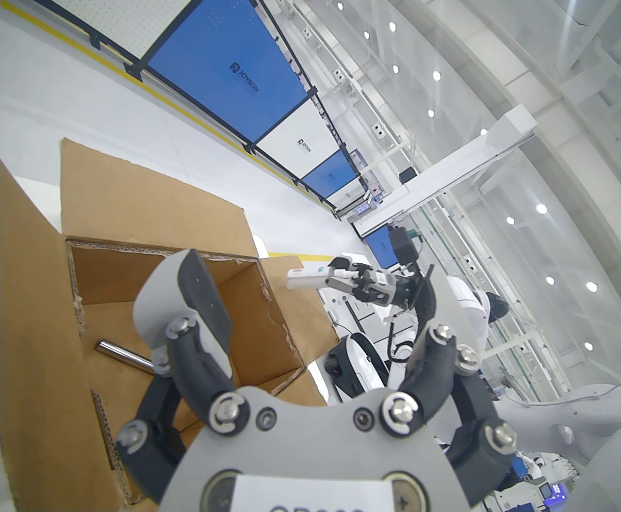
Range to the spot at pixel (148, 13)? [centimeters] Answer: 136.7 centimeters.
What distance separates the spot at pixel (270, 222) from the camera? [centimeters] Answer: 240.1 centimeters.
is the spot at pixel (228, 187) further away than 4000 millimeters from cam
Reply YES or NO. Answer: NO.
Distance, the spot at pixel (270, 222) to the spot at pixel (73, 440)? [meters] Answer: 2.325 meters.
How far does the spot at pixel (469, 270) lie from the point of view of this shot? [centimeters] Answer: 617.9 centimeters.
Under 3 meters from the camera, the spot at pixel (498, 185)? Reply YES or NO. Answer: NO.
